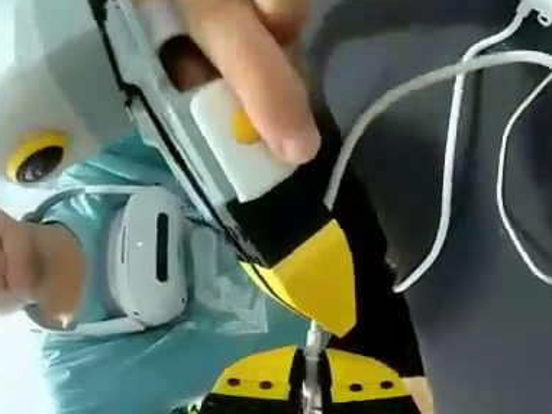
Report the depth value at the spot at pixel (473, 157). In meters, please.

0.225 meters

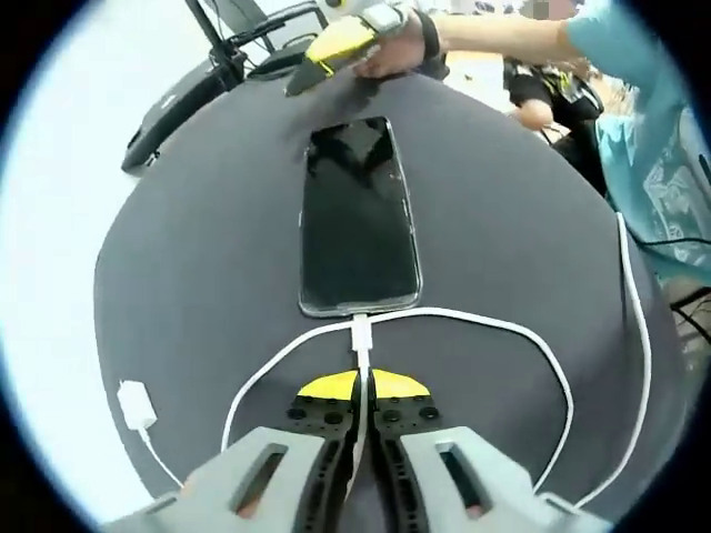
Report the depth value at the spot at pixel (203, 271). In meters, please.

0.174 meters

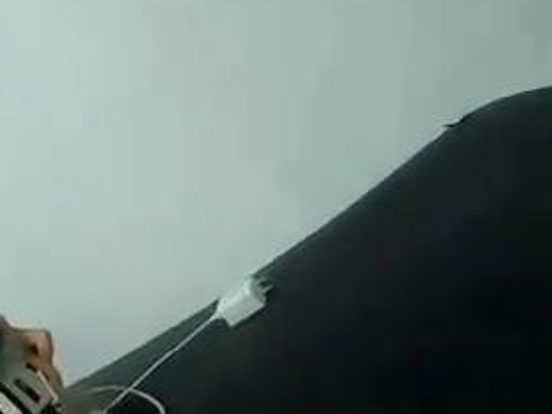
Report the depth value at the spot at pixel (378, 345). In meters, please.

0.218 meters

